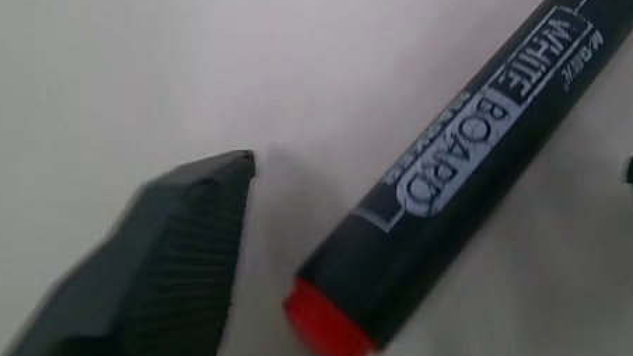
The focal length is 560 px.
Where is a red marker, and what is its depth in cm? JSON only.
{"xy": [360, 286], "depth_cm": 8.4}
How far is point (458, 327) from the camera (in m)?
0.096
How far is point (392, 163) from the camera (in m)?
0.099
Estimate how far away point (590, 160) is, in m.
0.108
